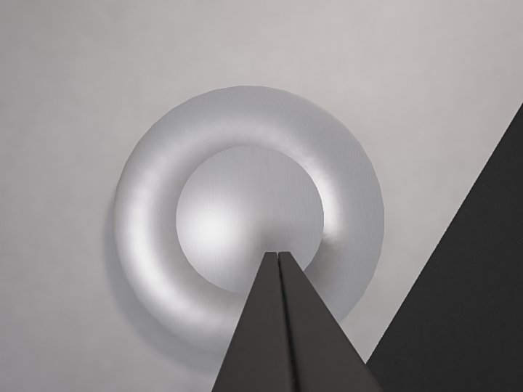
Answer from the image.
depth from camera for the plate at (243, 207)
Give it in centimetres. About 20.3 cm from the camera.
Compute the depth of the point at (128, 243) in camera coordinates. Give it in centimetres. 19.1 cm from the camera.
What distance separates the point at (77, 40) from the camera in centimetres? About 20.6 cm.
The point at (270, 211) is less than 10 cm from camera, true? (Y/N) N
